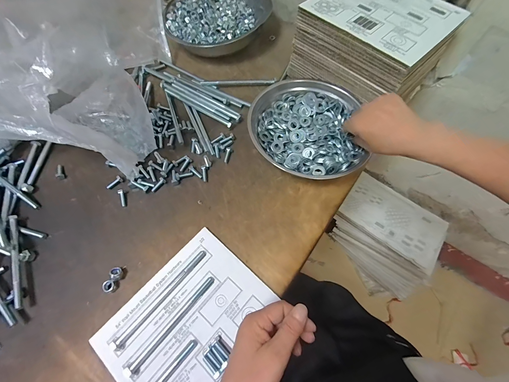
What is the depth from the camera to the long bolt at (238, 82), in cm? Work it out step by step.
Edges: (200, 84), (276, 82)
Actual size across the view ≈ 16.9 cm
Apparent size = √((276 − 200)² + (84 − 82)²) = 76 px
Focal length ≈ 240 px
Distance = focal length × actual size ÷ apparent size = 240 × 16.9 ÷ 76 = 53.4 cm
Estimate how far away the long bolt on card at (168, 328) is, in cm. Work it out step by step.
Edges: (212, 277), (130, 373)
Actual size across the view ≈ 18.1 cm
Apparent size = √((212 − 130)² + (373 − 277)²) = 126 px
Distance = focal length × actual size ÷ apparent size = 240 × 18.1 ÷ 126 = 34.5 cm
